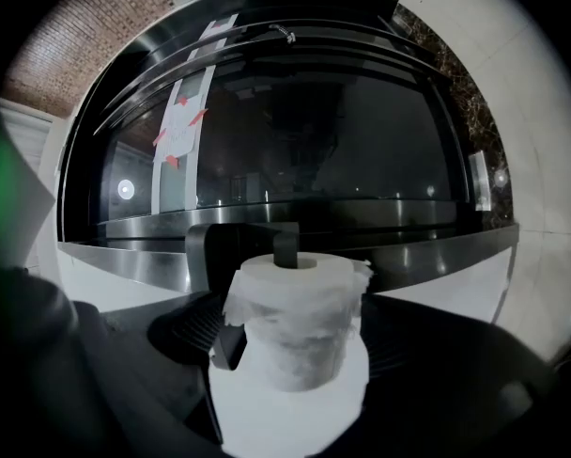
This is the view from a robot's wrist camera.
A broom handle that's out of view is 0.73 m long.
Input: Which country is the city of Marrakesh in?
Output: Morocco
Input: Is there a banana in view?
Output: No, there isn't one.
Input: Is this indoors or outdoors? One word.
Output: Indoors
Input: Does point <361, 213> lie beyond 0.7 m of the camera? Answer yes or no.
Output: No.
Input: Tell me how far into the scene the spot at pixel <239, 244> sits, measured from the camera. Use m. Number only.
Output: 0.199
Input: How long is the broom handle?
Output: The broom handle is 0.73 m long.
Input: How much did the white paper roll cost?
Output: Can't tell from the photo.
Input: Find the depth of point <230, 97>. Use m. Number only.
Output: 0.406
